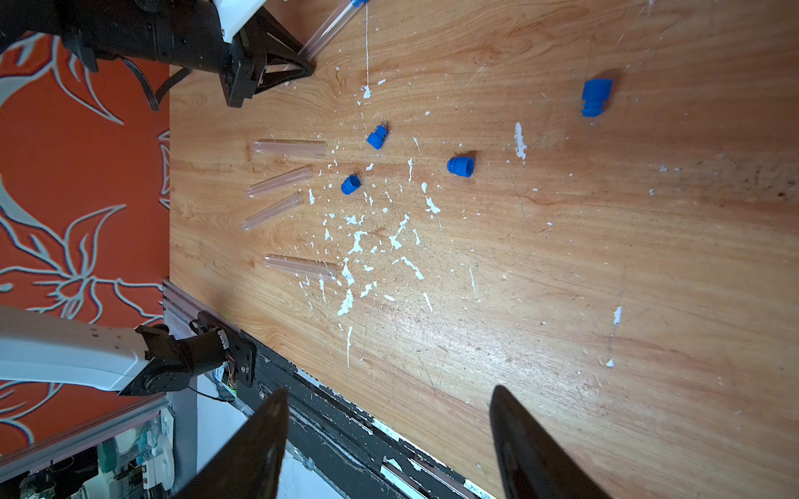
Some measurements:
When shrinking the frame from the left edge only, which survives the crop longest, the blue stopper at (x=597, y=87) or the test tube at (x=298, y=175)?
the blue stopper
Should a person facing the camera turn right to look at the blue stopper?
no
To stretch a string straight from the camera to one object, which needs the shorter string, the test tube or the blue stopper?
the blue stopper
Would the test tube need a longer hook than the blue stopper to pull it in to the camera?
yes
